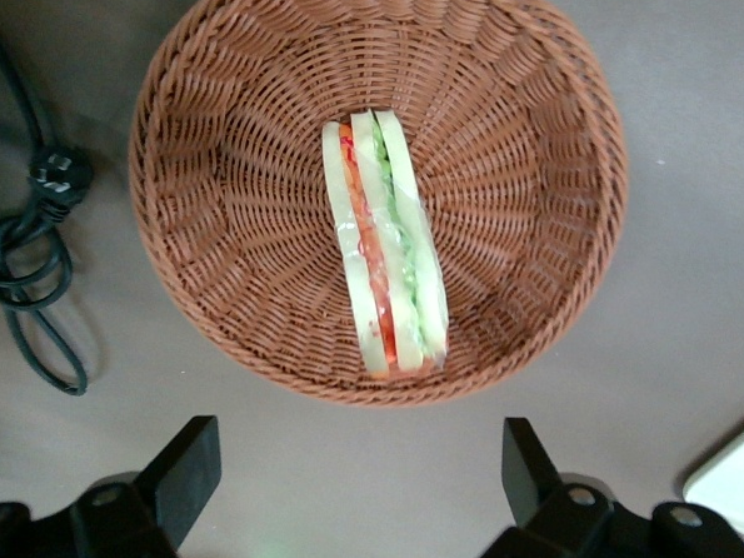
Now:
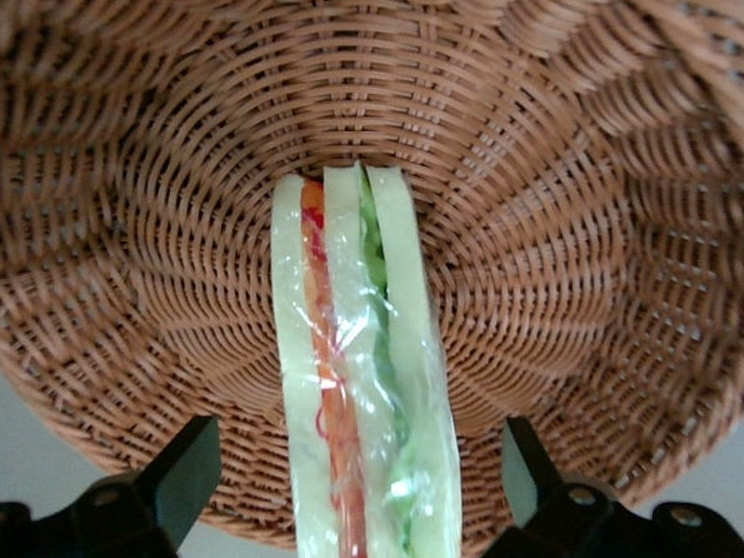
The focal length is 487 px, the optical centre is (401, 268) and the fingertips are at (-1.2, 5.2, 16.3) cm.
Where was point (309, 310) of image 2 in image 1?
[348, 189]
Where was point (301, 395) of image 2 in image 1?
[348, 236]
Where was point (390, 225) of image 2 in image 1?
[391, 141]
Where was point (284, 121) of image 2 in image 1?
[325, 92]
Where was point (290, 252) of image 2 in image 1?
[335, 160]
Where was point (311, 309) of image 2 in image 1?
[350, 189]
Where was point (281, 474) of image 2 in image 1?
[328, 352]
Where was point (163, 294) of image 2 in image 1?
[247, 219]
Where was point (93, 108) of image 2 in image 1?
[215, 94]
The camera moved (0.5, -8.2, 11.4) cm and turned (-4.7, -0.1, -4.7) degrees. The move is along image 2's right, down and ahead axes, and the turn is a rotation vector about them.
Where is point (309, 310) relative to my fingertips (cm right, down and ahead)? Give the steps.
In image 1: (348, 189)
Lens distortion: small
Without the rotation = (348, 189) rotated by (4.7, 0.1, 4.7) degrees = (356, 143)
Shift in y = 143 - 310 = -167 px
Pixels from centre = 143 - 268 = -125 px
Depth = (focal length * move down - pixels from centre * move ahead) / shift = (487 * (-8.2) - (-125) * 11.4) / (-167) = (-3993.4 - (-1425)) / (-167) = -2568.4 / (-167) = 15.4 cm
Right of the camera = (x - centre x) * depth / focal length = (309 - 401) * 15.4 / 487 = -2.9 cm
Down from the camera = (y - centre y) * depth / focal length = (310 - 268) * 15.4 / 487 = 1.3 cm
Offset = (right, down, depth) - fingertips = (-2.9, 1.3, 15.4) - (-1.2, 5.2, 16.3) = (-1.7, -3.9, -0.9) cm
Would the fingertips close on that exact spot? no
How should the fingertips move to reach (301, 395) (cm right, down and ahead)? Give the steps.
In image 1: (348, 236)
Lens distortion: small
Without the rotation = (348, 236) rotated by (4.7, 0.1, 4.7) degrees = (353, 191)
Shift in y = 191 - 395 = -204 px
Pixels from centre = 191 - 268 = -77 px
Depth = (focal length * move down - pixels from centre * move ahead) / shift = (487 * (-8.2) - (-77) * 11.4) / (-204) = (-3993.4 - (-877.8)) / (-204) = -3115.6 / (-204) = 15.3 cm
Right of the camera = (x - centre x) * depth / focal length = (301 - 401) * 15.3 / 487 = -3.1 cm
Down from the camera = (y - centre y) * depth / focal length = (395 - 268) * 15.3 / 487 = 4.0 cm
Offset = (right, down, depth) - fingertips = (-3.1, 4.0, 15.3) - (-1.2, 5.2, 16.3) = (-1.9, -1.2, -1.0) cm
Would the fingertips close on that exact spot? maybe
